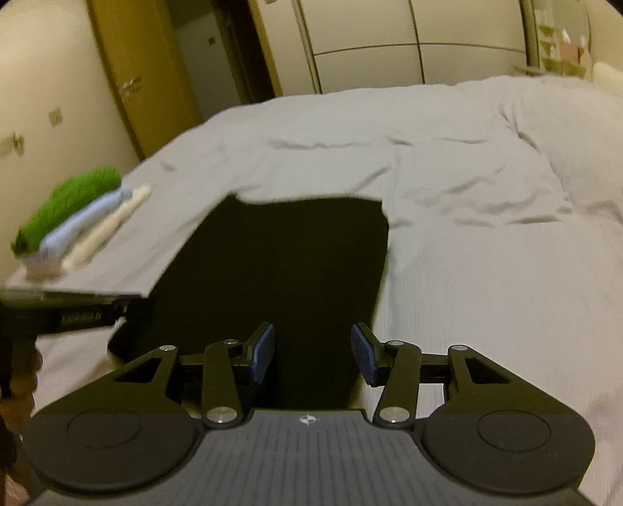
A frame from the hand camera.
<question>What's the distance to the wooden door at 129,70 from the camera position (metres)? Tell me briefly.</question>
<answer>About 1.317 m from the camera.</answer>
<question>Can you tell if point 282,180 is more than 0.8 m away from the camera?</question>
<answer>No.</answer>
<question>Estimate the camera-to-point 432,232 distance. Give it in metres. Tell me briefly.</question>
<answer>Somewhere near 0.322 m.</answer>
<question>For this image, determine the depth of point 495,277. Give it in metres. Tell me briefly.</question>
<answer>I'd say 0.230 m.</answer>
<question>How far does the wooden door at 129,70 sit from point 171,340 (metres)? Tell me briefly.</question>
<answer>Looks like 2.058 m.</answer>
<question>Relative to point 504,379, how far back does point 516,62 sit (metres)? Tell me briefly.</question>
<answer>Point 516,62 is 1.242 m farther back.</answer>
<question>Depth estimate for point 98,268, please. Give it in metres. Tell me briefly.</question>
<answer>Roughly 0.393 m from the viewpoint.</answer>
